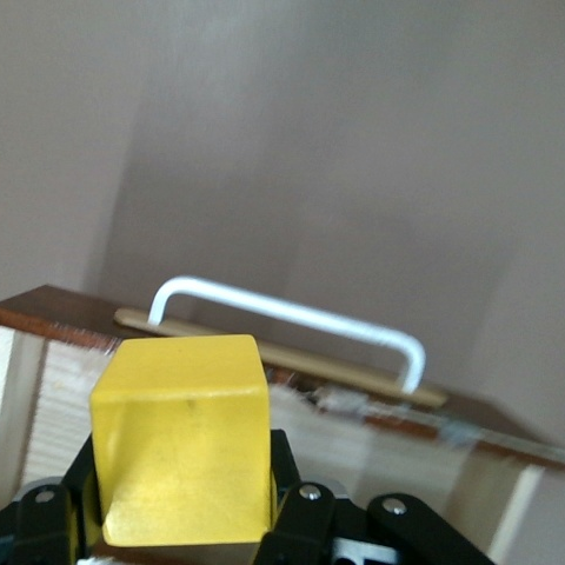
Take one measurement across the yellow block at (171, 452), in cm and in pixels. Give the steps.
True size ≈ 4.9 cm
Edge pixels: (95, 458), (271, 446)
Size in the image = √((271 - 95)² + (458 - 446)²) = 176 px
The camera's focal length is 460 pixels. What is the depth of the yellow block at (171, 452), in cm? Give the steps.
Depth = focal length · true size / size in the image = 460 · 4.9 / 176 = 12.8 cm
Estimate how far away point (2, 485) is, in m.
0.293
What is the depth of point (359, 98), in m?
0.381
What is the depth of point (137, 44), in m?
0.377
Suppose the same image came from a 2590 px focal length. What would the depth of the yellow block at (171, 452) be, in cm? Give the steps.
Depth = focal length · true size / size in the image = 2590 · 4.9 / 176 = 72.1 cm
